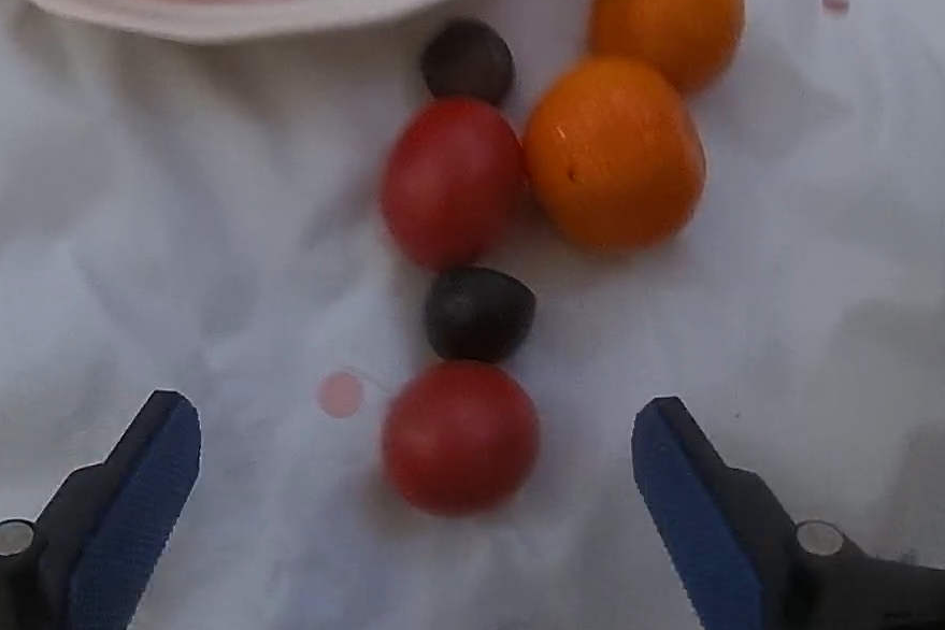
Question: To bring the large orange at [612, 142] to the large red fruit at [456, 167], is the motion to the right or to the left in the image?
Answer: Left.

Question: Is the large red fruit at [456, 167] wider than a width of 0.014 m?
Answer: Yes.

